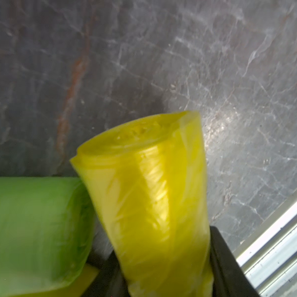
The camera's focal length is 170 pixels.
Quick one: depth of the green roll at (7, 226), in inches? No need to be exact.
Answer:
3
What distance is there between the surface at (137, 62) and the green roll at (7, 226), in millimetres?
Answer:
93
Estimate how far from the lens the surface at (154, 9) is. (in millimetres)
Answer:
87
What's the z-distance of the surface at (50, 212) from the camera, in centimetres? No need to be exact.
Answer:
8
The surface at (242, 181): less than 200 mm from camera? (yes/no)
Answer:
Yes.
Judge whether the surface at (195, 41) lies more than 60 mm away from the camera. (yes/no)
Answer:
Yes.
